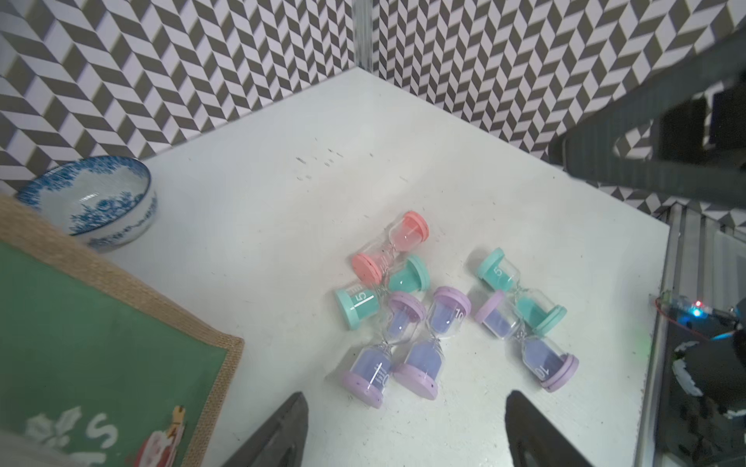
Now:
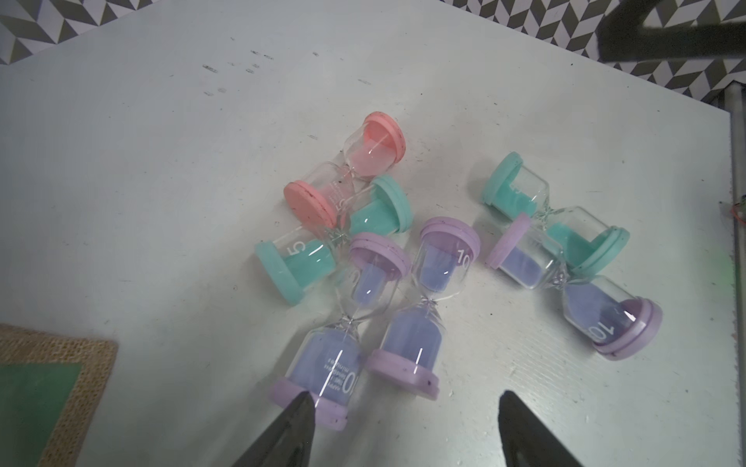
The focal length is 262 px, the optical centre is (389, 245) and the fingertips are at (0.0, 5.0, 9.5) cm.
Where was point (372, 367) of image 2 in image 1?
[399, 372]
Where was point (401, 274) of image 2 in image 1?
[420, 319]
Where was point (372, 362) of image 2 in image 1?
[400, 369]
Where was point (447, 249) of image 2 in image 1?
[450, 306]
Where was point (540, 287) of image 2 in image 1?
[508, 339]
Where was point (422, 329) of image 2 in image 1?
[430, 355]
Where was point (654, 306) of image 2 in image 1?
[574, 359]
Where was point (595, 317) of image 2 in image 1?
[539, 363]
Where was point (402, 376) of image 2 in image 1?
[417, 379]
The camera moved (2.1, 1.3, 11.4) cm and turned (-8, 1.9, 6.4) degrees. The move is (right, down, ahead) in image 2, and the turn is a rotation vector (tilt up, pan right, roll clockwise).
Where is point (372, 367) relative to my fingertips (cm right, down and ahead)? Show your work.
Match in image 1: (399, 372)
Lens distortion: small, but non-square pixels can throw off triangulation
Depth by eye ≈ 14.0 cm
Right of the camera ≈ -1.0 cm
Down from the camera ≈ 6.1 cm
From the fingertips = (right, down, depth) − fingertips = (-1.0, 6.1, 14.0) − (0.0, 5.0, 9.5) = (-1.0, 1.1, 4.5) cm
Would closing now pinch that exact spot? no
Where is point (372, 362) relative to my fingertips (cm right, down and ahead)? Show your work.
Match in image 1: (400, 369)
Lens distortion: small, but non-square pixels can throw off triangulation
Depth by eye ≈ 13.9 cm
Right of the camera ≈ -0.9 cm
Down from the camera ≈ 5.8 cm
From the fingertips = (right, down, depth) − fingertips = (-0.9, 5.8, 13.9) − (0.0, 5.0, 9.5) = (-0.9, 0.8, 4.4) cm
Would closing now pinch that exact spot? no
